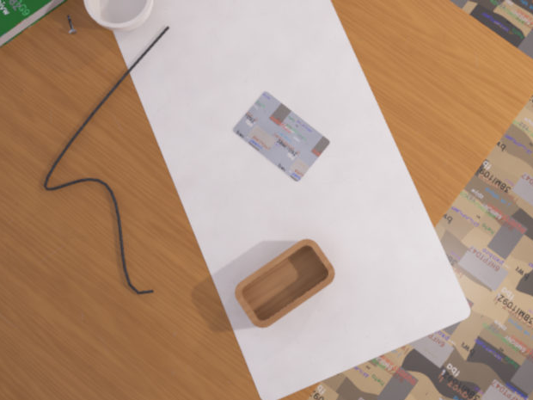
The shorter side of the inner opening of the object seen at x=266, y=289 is 4 centimeters.
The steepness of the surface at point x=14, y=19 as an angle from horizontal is 1 deg.
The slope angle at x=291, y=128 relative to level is 0 deg.
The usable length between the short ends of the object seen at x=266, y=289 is 8 centimeters.
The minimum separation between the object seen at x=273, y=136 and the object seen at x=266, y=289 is 6 centimeters.
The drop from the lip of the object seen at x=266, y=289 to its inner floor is 2 centimeters.
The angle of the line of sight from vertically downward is 8 deg.
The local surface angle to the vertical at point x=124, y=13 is 90 deg.
